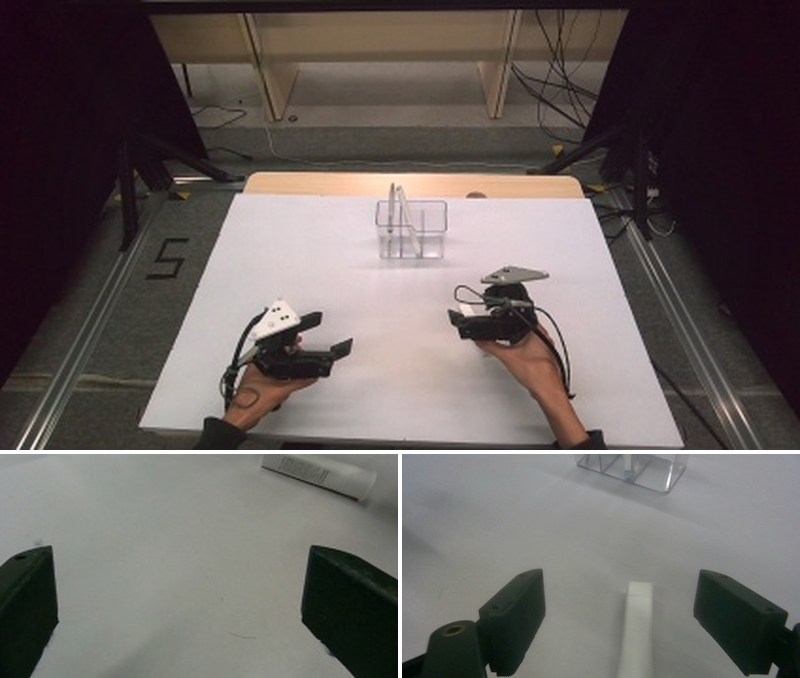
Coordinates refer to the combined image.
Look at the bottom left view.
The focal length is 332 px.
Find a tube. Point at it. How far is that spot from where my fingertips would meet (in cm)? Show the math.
Where the fingertips would meet: at (181, 563), depth ≈ 11.4 cm
Tube: at (319, 471), depth ≈ 27.4 cm
Forward = object depth − fingertip depth = 27.4 − 11.4 = 16.0 cm
Right of the fingertips ≈ 12.8 cm
Down from the fingertips ≈ -6.5 cm
Straight-line distance = √(forward² + right² + down²) = √(16.0² + 12.8² + (-6.5)²) = 21.5 cm
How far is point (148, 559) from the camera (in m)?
0.192
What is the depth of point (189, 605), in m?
0.176
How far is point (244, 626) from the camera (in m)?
0.173
